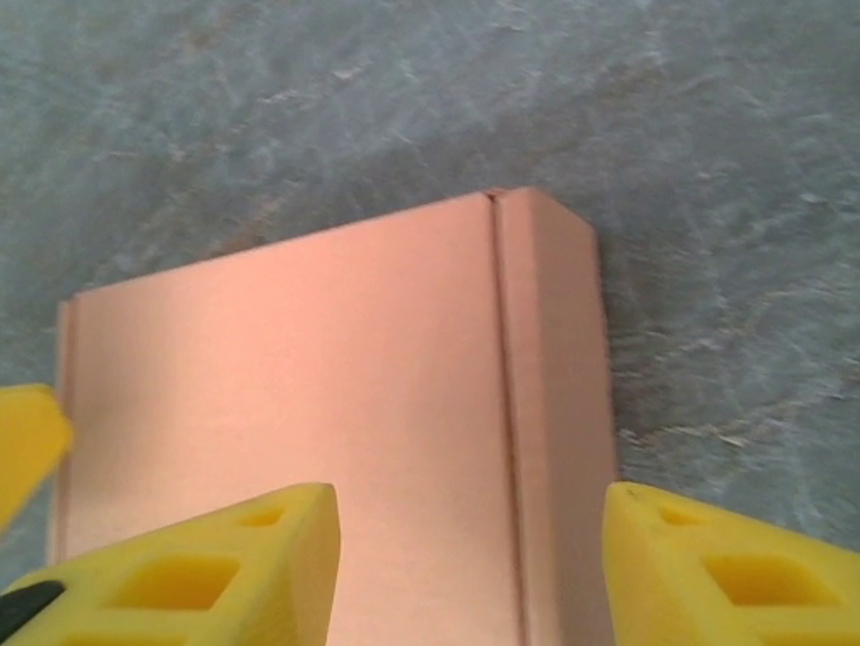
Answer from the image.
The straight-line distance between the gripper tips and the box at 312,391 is 55 millimetres.
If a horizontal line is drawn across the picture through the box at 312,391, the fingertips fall below it.
